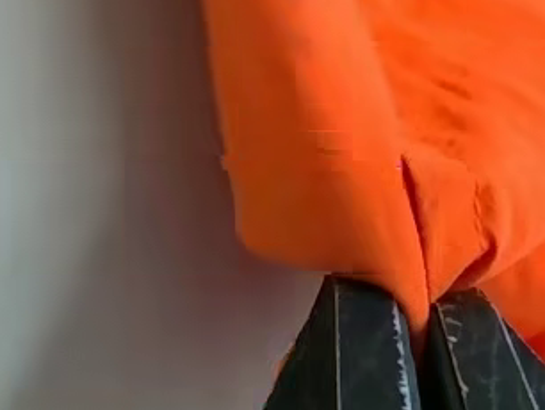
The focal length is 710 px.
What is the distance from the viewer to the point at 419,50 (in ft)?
0.334

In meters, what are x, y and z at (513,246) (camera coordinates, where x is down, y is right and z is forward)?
(0.005, 0.029, 0.082)

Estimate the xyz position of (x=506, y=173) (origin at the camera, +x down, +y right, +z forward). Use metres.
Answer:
(-0.004, 0.029, 0.085)

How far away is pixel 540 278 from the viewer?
0.095 metres

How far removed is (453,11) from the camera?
11.0cm

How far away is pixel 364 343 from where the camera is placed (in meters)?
0.067

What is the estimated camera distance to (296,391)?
66 mm

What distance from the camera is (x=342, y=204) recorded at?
2.94 inches

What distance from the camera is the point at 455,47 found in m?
0.104

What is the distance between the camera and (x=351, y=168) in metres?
0.074

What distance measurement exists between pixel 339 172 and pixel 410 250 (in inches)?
0.44

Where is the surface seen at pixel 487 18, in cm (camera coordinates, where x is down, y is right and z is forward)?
(-3.0, 3.4, 11.1)

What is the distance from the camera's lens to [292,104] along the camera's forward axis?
3.07 inches
